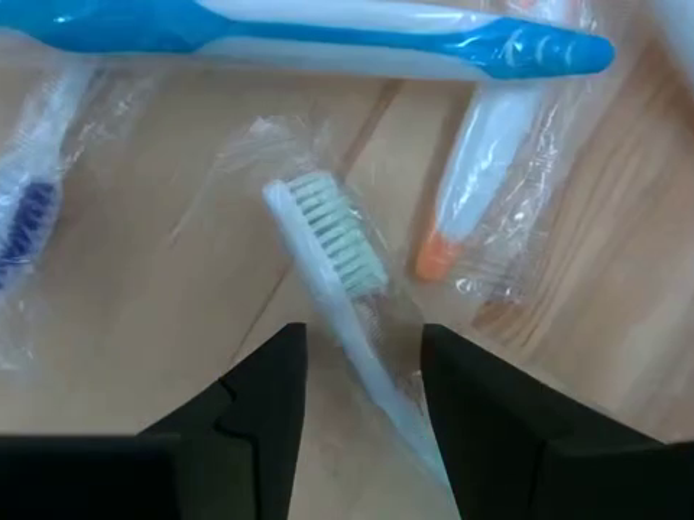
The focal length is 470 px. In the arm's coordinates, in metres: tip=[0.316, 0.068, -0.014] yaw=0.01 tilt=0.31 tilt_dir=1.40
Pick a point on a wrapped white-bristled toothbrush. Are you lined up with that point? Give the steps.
Wrapped white-bristled toothbrush: at (330, 250)
Spot straight below the gripper: (365, 340)
Error right in the image ≈ -0.009 m
Error up in the image ≈ 0.021 m
Image right, in the arm's axes = (cos(yaw), sin(yaw)) = (cos(0.01), sin(0.01)) = (1.000, 0.010)
Image up, in the arm's axes = (-sin(yaw), cos(yaw)) = (-0.010, 1.000)
Move = error right × image right + error up × image up = -0.009 × (1.000, 0.010) + 0.021 × (-0.010, 1.000) = (-0.009, 0.021) m
Goal = tip + move = (0.316, 0.068) + (-0.009, 0.021) = (0.307, 0.089) m
Length of the move = √((-0.009)² + 0.021²) = 0.023 m
Lined up (within 0.02 m)? 0.023 ≥ 0.02, so no
